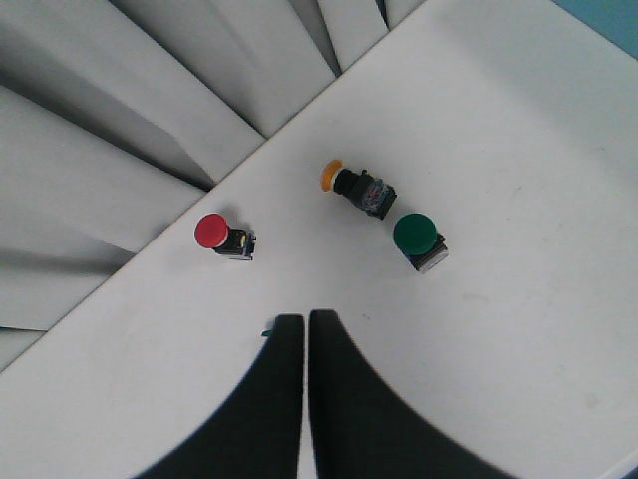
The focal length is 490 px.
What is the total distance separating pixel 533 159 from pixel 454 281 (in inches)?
5.83

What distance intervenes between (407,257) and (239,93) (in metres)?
0.262

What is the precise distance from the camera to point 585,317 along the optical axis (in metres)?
0.437

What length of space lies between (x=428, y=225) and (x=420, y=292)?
0.092m

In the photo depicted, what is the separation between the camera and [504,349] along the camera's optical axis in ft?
1.487

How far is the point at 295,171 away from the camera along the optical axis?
59.6cm

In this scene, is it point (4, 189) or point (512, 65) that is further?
point (512, 65)

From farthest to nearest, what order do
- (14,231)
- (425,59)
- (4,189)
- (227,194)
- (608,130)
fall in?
(227,194)
(425,59)
(14,231)
(608,130)
(4,189)

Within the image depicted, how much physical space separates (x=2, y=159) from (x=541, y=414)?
1.680ft

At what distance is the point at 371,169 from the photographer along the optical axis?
22.03 inches

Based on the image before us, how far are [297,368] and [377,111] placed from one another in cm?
51.7

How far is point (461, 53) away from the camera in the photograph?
56.4 centimetres

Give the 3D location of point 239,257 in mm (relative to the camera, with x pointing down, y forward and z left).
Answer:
(47, 570, 93)

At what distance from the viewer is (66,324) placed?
657 mm

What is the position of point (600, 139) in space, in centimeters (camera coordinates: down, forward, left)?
(-7.6, 47.9, -27.3)

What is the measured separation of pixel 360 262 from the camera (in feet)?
1.740

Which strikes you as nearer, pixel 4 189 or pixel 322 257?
pixel 4 189

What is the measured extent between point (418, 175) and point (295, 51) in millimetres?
189

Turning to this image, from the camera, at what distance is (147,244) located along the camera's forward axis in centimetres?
65.0

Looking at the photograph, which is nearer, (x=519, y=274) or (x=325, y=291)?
(x=519, y=274)

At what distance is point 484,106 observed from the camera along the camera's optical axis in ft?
1.749

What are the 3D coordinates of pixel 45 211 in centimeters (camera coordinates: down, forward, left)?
(-0.6, 49.4, 27.4)

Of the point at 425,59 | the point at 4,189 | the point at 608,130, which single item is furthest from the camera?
the point at 425,59
